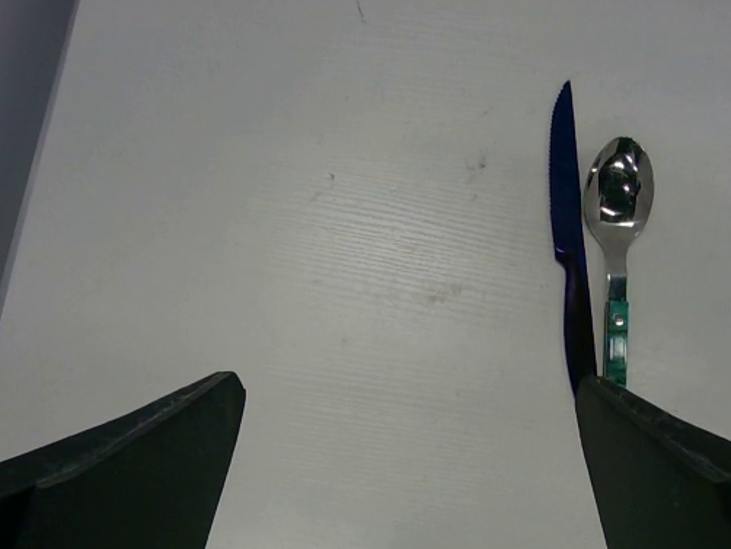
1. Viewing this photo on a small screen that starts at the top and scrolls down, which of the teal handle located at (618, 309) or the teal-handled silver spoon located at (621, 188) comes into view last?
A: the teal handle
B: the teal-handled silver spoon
A
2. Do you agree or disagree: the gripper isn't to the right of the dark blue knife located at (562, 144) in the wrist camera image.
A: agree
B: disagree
A
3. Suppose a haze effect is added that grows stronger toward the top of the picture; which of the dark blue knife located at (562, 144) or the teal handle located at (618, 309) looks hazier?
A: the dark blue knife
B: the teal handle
A
